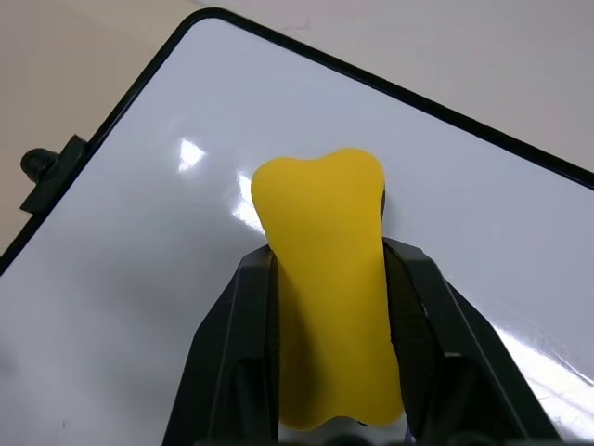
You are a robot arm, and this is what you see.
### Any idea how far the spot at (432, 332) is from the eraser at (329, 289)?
Roughly 1.2 in in a straight line.

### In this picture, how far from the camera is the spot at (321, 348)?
About 3.5 in.

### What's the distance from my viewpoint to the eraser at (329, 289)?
Estimated at 3.5 in.

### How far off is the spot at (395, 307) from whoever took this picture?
Estimated at 3.2 in.

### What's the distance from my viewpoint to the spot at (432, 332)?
Its depth is about 2.5 in.

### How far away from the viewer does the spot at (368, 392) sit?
Looks like 3.4 in.

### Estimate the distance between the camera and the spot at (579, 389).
Roughly 3.6 in.

